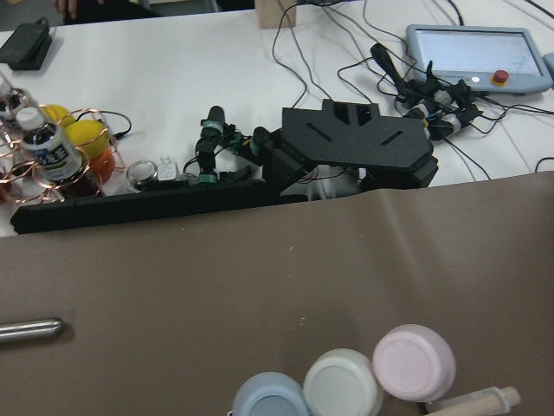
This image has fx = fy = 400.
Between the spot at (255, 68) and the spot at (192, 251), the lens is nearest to the spot at (192, 251).
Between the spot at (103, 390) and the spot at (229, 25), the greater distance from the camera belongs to the spot at (229, 25).
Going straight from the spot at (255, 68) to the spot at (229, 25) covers 18 cm.
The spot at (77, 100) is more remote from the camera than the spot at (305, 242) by 29 cm.
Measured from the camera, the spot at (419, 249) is 58 cm away.
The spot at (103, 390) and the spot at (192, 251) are 20 cm apart.
